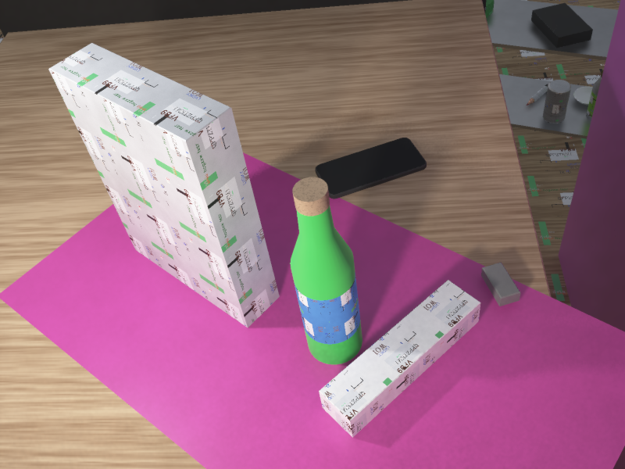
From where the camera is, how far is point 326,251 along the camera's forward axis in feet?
1.919

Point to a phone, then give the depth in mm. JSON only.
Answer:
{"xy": [370, 167], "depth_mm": 890}

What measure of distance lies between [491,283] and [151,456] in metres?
0.404

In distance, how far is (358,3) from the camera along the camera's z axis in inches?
47.27

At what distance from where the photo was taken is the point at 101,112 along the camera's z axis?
0.627 metres

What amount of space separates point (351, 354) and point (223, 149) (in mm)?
262

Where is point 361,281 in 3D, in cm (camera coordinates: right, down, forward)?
(5.7, 5.5, 77.3)

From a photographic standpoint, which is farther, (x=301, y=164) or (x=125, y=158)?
(x=301, y=164)

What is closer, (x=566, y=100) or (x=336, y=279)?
(x=336, y=279)

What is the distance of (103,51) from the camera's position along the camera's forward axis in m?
0.657

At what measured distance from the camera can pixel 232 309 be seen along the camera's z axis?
2.433 feet

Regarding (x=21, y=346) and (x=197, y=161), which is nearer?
(x=197, y=161)

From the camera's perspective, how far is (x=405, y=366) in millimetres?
649

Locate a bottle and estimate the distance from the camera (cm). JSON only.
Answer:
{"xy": [324, 277], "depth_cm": 59.6}

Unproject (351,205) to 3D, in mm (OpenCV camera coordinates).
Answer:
(52, -38, 858)

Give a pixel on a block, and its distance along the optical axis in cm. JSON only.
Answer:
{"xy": [500, 284], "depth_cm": 72.6}

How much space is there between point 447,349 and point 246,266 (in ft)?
0.752

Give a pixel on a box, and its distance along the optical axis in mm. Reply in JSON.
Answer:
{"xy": [173, 177], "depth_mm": 611}

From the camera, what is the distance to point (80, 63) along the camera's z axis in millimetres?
646

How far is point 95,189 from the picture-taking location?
94.0 centimetres

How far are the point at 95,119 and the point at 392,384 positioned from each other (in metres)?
0.392
